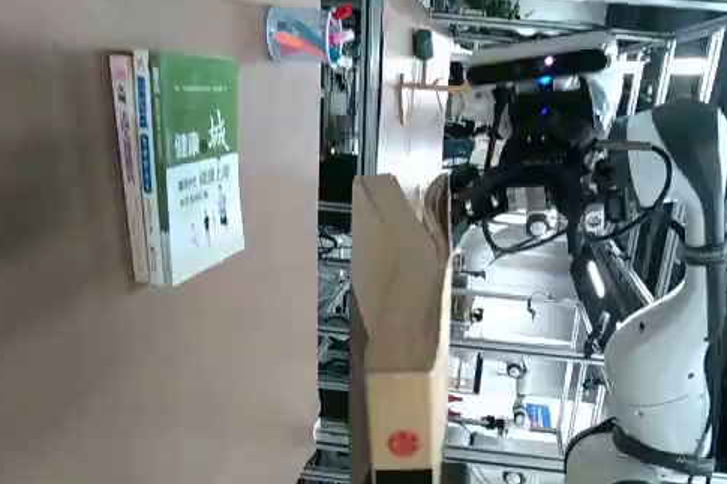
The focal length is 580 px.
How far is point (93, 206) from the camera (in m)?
0.55
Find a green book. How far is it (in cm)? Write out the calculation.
Pixel: (194, 86)
Opposite edges: (193, 56), (201, 271)
Size in pixels = √((201 - 193)² + (271 - 56)²) = 215 px
True size ≈ 23.6 cm
Distance from the camera = focal length · true size / size in pixels = 580 · 23.6 / 215 = 63.7 cm
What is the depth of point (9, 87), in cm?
43.8
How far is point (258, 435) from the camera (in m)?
1.05
